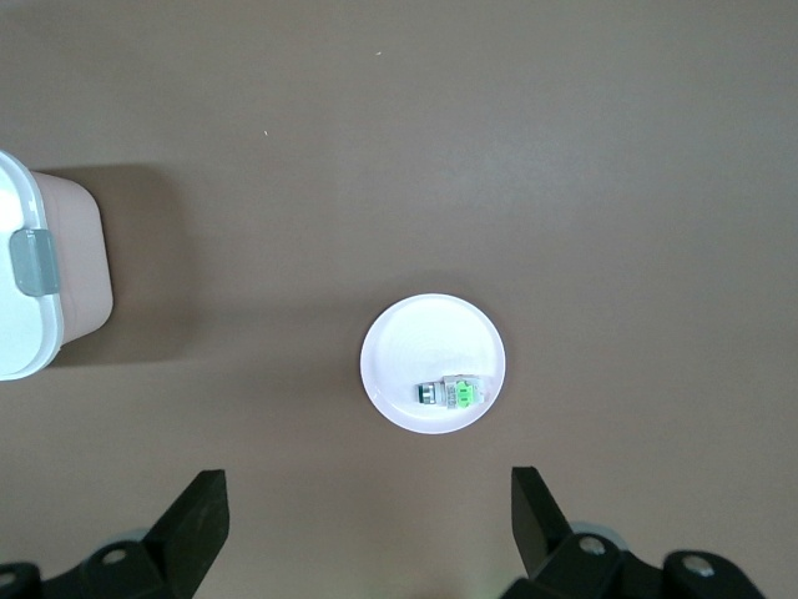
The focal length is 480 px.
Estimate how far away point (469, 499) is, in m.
0.66
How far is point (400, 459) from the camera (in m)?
0.65
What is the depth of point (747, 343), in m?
0.61
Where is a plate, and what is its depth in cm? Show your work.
Pixel: (430, 337)
Edge pixels: (360, 363), (504, 363)
Span in the image = 504 - 360 = 144 px
Physical span ≈ 18.4 cm
Distance = focal length × physical span / span in the image = 480 × 18.4 / 144 = 61.3 cm
